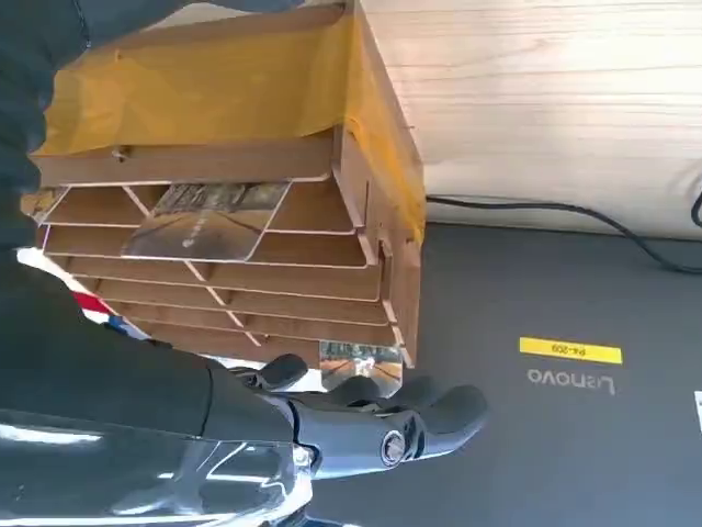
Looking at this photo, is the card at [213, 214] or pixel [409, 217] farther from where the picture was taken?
pixel [409, 217]
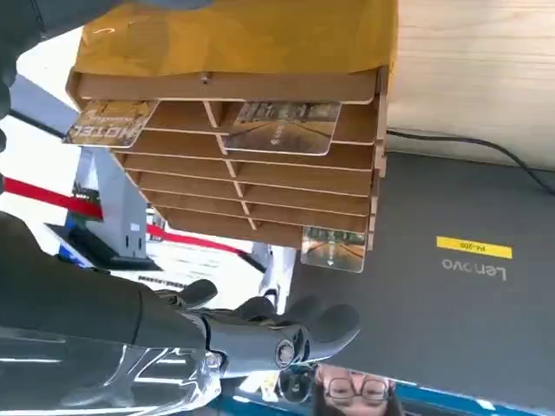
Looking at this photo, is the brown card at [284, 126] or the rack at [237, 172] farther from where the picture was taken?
rack
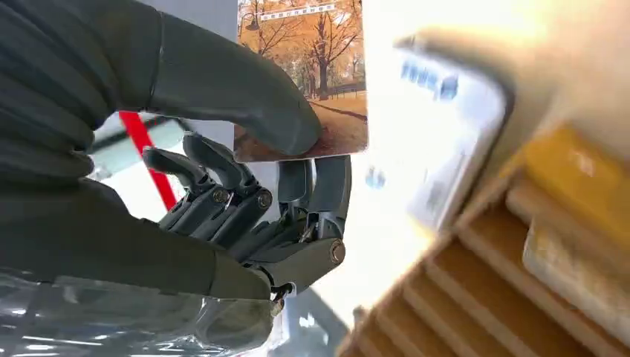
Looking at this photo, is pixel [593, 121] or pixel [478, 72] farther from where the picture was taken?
pixel [478, 72]
